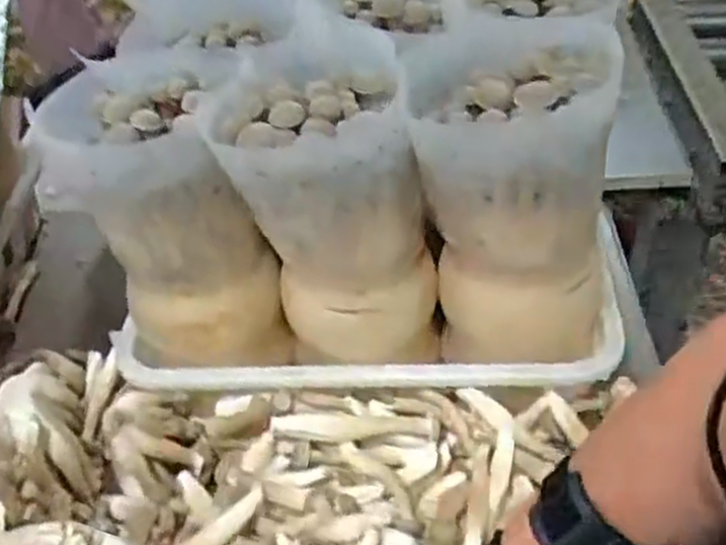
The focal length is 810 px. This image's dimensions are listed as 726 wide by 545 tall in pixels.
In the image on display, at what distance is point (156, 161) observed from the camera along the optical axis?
556mm

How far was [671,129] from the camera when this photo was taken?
1.096 metres

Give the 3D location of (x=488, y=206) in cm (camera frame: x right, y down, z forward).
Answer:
(8.9, -4.7, 57.5)

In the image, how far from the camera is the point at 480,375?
0.670 meters

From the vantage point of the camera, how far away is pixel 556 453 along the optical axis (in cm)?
65.3

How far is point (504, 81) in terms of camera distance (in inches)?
23.89

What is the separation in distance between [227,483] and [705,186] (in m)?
0.736

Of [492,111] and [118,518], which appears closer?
[492,111]

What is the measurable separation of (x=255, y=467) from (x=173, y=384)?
0.109m

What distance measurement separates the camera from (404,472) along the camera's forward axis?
641mm

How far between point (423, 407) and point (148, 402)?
246 millimetres

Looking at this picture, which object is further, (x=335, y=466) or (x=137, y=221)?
(x=335, y=466)

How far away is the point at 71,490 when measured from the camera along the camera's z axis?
2.151ft

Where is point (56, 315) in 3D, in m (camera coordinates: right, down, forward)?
(-0.364, 0.051, 0.945)

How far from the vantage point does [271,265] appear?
67.8 centimetres

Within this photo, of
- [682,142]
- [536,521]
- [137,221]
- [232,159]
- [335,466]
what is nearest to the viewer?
[536,521]

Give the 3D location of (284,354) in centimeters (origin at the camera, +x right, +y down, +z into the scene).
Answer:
(-7.0, 7.3, 71.6)

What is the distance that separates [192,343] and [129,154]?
0.199 metres

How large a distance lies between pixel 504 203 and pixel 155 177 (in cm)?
24.8

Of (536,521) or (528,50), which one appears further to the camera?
(528,50)

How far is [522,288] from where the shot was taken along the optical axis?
2.109 feet

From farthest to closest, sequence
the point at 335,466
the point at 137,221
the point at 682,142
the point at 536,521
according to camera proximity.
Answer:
the point at 682,142
the point at 335,466
the point at 137,221
the point at 536,521

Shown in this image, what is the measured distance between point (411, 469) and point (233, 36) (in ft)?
1.310
